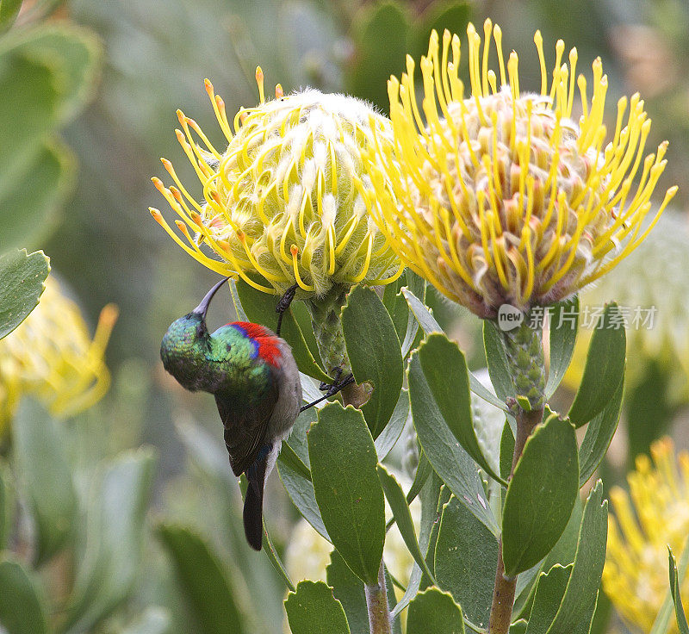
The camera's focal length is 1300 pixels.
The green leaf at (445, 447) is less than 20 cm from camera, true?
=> No
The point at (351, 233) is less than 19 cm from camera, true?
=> No
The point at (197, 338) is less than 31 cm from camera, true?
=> No
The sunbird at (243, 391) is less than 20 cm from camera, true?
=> No
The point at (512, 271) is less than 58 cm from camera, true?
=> Yes
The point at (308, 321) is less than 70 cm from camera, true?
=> Yes
